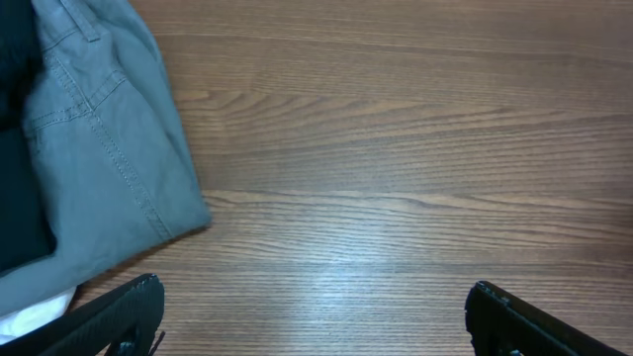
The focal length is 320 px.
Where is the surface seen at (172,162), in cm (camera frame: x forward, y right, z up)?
(27.1, -12.3, 1.4)

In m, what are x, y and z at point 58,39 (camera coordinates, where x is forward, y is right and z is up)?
(0.264, -0.215, 0.116)

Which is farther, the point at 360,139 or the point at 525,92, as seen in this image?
the point at 525,92

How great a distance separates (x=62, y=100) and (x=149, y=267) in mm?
157

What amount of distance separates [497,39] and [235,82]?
0.368 metres

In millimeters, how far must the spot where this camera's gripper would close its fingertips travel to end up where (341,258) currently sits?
214

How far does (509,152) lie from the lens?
37.3 centimetres

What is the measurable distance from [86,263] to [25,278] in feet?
0.120

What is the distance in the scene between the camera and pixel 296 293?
0.287 m

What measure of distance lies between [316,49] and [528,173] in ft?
0.963

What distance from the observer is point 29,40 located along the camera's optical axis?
0.244 meters

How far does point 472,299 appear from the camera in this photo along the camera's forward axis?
0.093m

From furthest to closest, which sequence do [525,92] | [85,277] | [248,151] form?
1. [525,92]
2. [248,151]
3. [85,277]

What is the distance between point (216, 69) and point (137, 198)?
195 mm

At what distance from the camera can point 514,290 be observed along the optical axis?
1.010 ft

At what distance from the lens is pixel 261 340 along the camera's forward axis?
0.269 meters

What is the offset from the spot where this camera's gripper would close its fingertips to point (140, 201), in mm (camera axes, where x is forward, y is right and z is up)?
(159, -139, 16)

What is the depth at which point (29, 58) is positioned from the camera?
243mm

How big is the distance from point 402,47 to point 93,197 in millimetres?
386

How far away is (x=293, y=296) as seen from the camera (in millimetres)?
286

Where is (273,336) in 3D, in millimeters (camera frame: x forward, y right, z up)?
(271, -37, -134)

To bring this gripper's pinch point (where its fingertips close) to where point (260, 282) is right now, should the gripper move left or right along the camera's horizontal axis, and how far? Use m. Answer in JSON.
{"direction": "left", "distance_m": 0.050}

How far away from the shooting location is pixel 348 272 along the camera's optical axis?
29.9cm

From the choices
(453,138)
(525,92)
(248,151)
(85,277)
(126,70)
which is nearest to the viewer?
(85,277)

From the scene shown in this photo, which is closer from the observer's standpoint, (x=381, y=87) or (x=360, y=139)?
(x=360, y=139)

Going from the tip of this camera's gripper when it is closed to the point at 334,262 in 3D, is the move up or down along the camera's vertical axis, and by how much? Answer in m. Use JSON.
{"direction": "down", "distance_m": 0.045}
